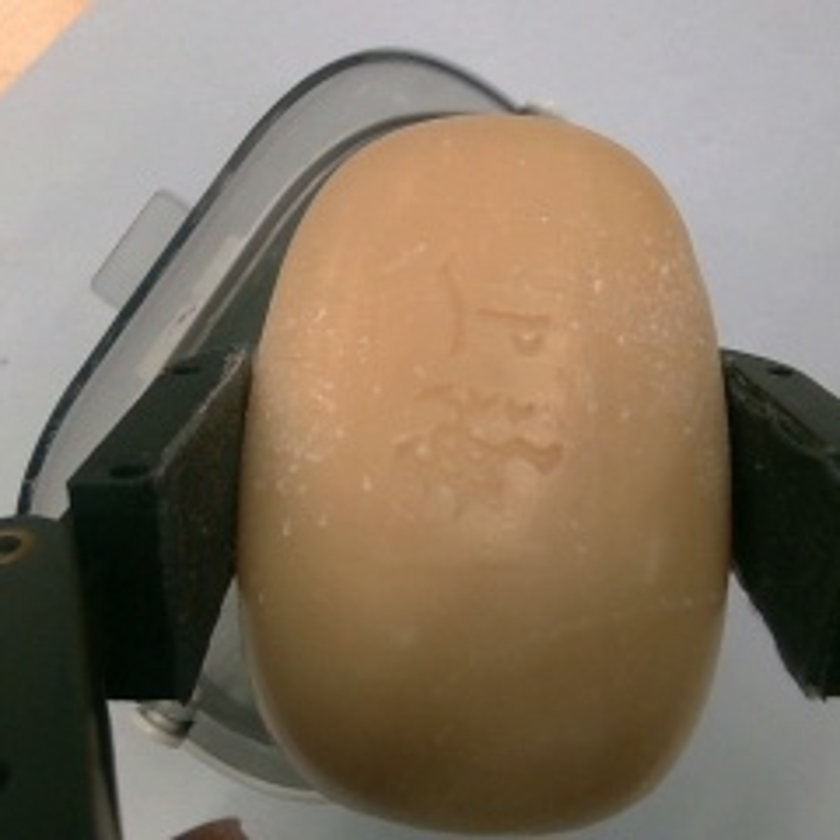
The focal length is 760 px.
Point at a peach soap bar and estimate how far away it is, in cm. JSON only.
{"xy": [484, 495], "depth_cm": 8.0}
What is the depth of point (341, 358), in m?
0.088
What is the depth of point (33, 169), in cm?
19.5
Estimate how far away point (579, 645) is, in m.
0.079
